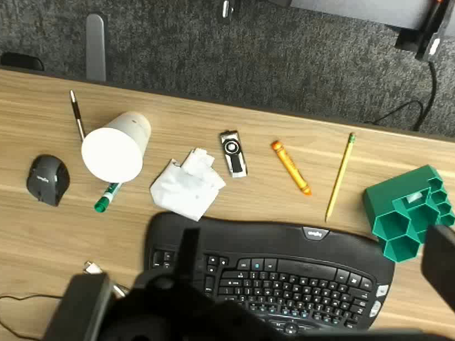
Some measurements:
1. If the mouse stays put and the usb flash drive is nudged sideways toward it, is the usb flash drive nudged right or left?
left
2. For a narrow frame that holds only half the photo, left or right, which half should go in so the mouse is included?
left
